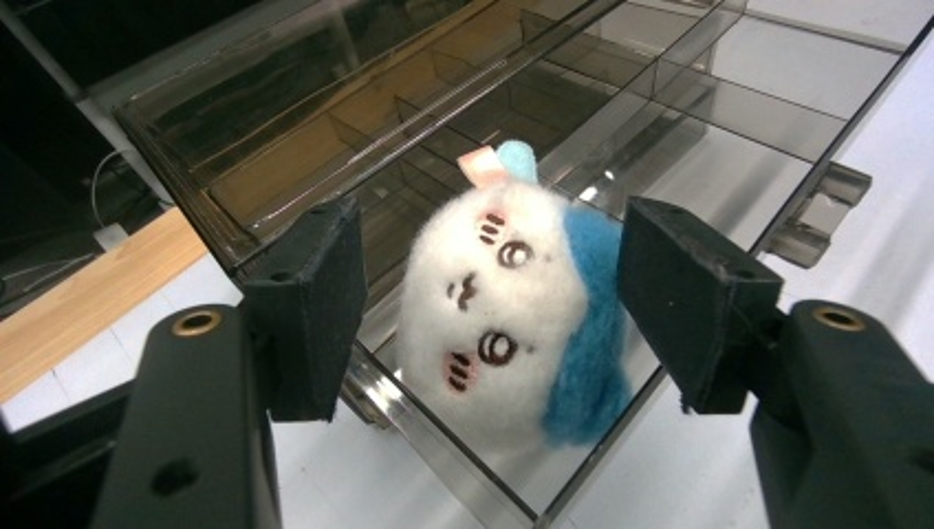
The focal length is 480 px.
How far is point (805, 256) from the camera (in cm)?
11.6
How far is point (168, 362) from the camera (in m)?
0.07
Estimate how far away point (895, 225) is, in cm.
20.8
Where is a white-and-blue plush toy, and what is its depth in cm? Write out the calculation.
Location: (509, 333)
Endpoints: (401, 301), (615, 290)
Size in the image = √((615 − 401)² + (301 − 290)²) = 214 px
Actual size ≈ 4.6 cm
Distance from the camera = focal length × actual size ÷ size in the image = 480 × 4.6 ÷ 214 = 10.3 cm
